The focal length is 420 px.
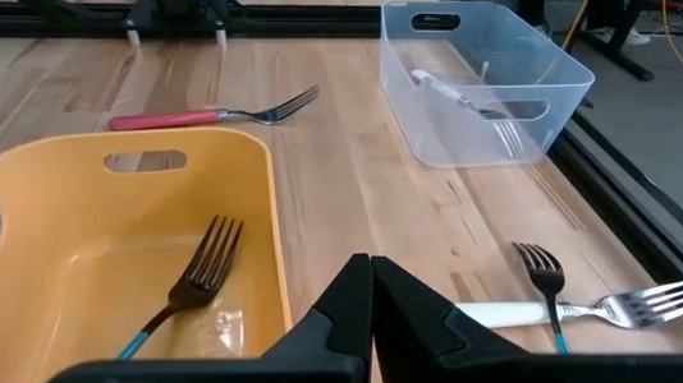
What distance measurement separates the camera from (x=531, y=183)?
357mm

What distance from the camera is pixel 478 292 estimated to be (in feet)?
0.875

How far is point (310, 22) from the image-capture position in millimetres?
572

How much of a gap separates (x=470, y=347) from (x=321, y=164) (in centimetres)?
30.4

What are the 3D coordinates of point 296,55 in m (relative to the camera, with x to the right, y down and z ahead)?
(-0.057, -0.172, 0.526)

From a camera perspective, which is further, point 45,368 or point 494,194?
point 494,194

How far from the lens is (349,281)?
86 mm

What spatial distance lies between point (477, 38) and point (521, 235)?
0.916ft

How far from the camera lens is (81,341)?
0.721 ft

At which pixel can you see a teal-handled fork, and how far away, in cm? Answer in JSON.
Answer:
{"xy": [193, 282], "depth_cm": 24.5}

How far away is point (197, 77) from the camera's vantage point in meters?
0.464

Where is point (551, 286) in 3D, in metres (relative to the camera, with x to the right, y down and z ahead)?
(0.130, 0.059, 0.256)

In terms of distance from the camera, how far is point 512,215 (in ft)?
1.065

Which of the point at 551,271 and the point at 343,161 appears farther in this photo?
the point at 343,161

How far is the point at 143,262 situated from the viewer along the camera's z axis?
26.2 cm

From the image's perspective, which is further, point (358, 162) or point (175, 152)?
point (358, 162)

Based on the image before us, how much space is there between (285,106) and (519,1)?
10.640 feet

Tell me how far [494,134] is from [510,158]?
0.037 m
